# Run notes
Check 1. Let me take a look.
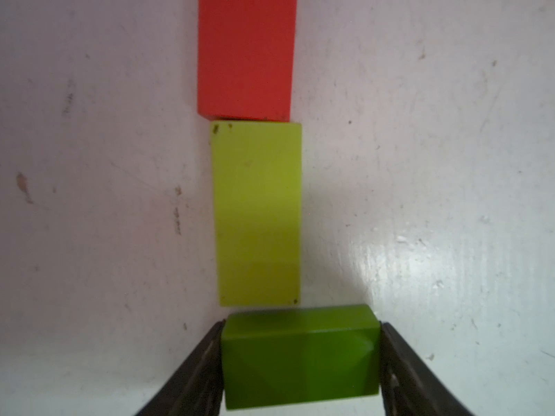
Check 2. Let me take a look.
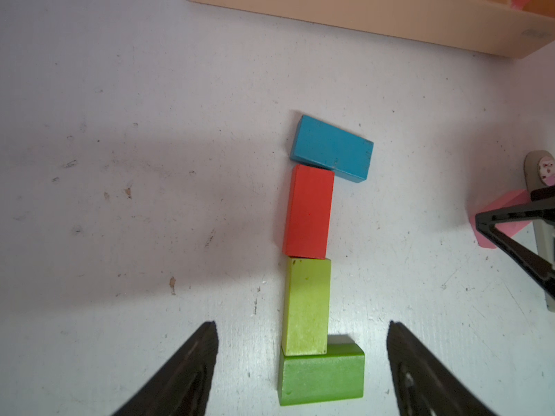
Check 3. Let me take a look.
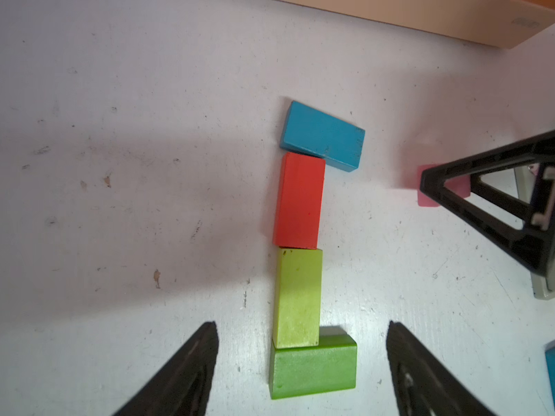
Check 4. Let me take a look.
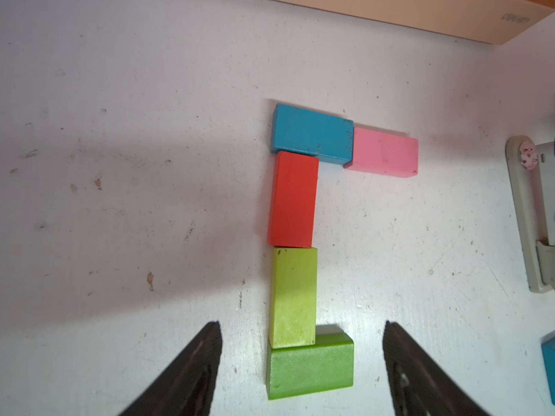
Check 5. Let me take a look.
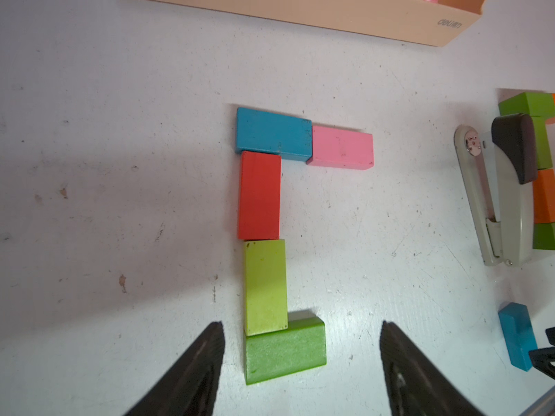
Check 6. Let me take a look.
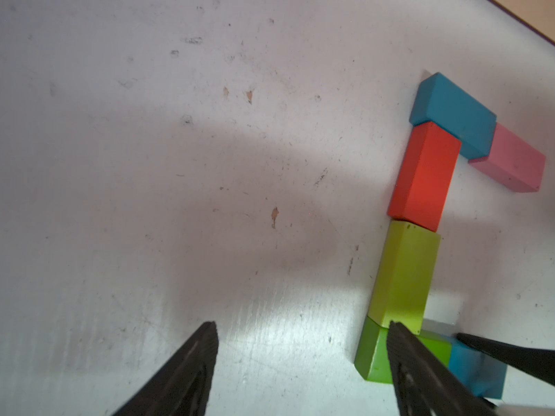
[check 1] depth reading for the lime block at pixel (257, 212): 3.1 inches
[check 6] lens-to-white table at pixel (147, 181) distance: 4.6 inches
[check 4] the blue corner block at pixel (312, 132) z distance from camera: 6.3 inches
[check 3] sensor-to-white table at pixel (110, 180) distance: 5.9 inches
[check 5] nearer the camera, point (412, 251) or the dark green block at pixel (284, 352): the dark green block at pixel (284, 352)
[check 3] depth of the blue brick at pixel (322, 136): 6.3 inches
